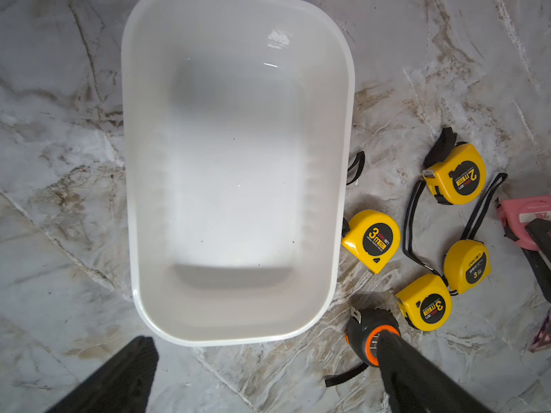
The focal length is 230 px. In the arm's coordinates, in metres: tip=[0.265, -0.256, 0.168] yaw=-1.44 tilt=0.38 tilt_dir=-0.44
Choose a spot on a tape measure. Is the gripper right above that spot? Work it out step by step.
Tape measure: pixel (455, 169)
Where the gripper would land: (235, 244)
Gap right in the picture: about 0.237 m
Gap up in the picture: about 0.074 m
Picture right, in the arm's axes = (cos(yaw), sin(yaw)) = (cos(-1.44), sin(-1.44)) = (0.130, -0.991)
Picture up, in the arm's axes = (-sin(yaw), cos(yaw)) = (0.991, 0.130)
Move = gap right * picture right + gap up * picture up = 0.237 * (0.130, -0.991) + 0.074 * (0.991, 0.130) = (0.104, -0.225) m
Goal = tip + move = (0.265, -0.256) + (0.104, -0.225) = (0.369, -0.481) m
Length of the move = sqrt(0.104^2 + (-0.225)^2) = 0.248 m
Lined up (within 0.02 m)? 0.248 >= 0.02, so no
